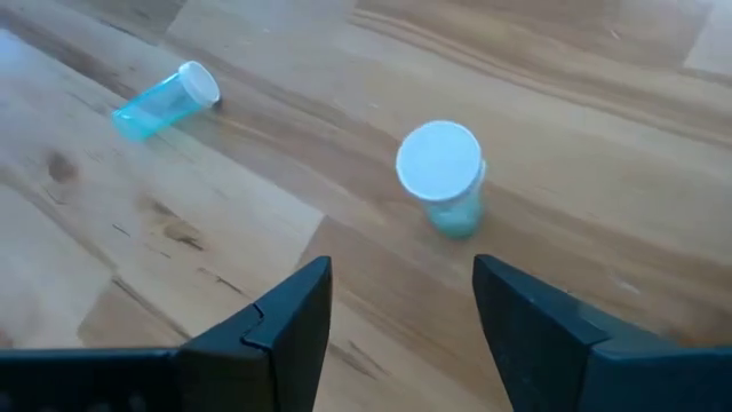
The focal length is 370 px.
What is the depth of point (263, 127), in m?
0.219
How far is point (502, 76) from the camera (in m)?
0.180
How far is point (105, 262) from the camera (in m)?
0.228
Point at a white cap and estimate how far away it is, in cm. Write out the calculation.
Position in the image: (438, 156)
Edge pixels: (396, 160), (482, 160)
Size in the image = 482 - 396 = 86 px
True size ≈ 2.6 cm
Distance = focal length · true size / size in the image = 370 · 2.6 / 86 = 11.2 cm
